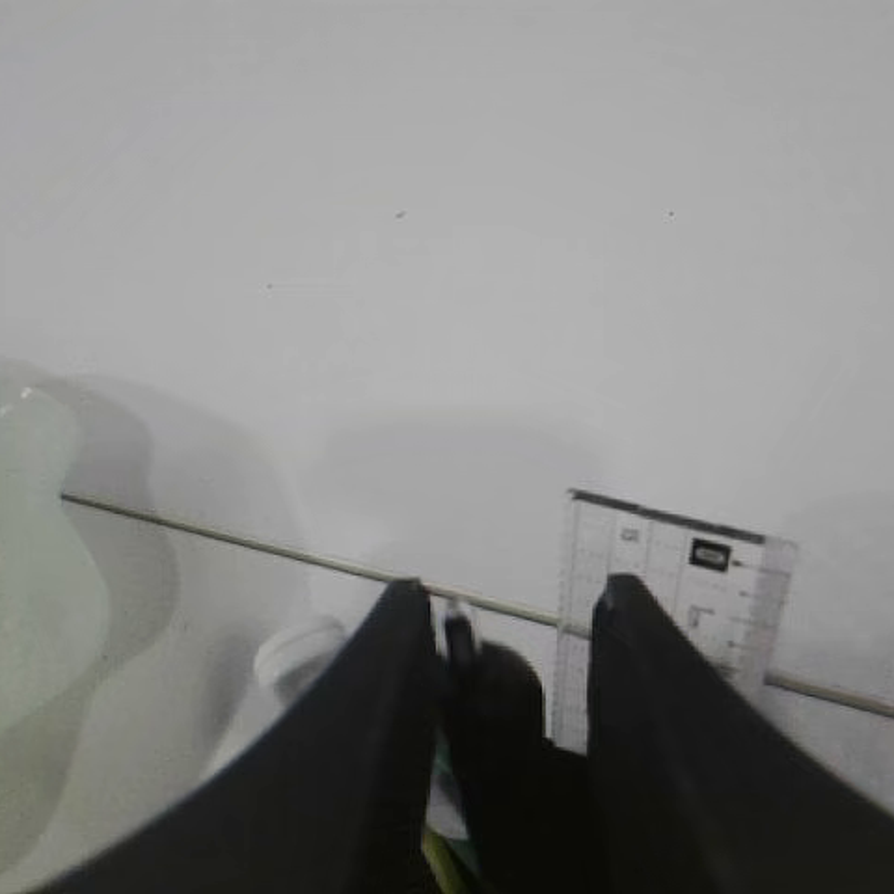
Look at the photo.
Question: The ruler is on the left or the right of the end effector?
Answer: Right

Question: Tell me whether the ruler is above or below the gripper axis in the wrist view, and how far.
Answer: Up by 0.2 inches

